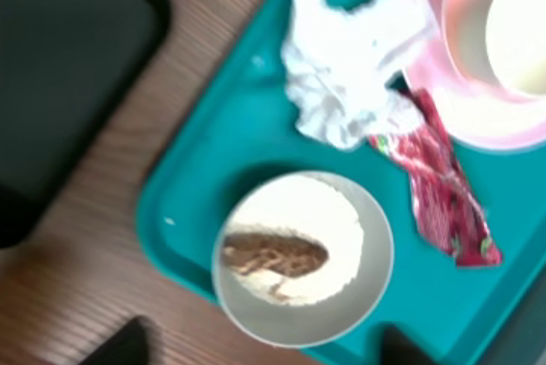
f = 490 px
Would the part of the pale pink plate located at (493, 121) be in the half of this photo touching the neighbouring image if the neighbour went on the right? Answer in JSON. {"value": "yes"}
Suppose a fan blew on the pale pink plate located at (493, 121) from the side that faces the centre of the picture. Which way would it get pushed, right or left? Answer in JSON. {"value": "right"}
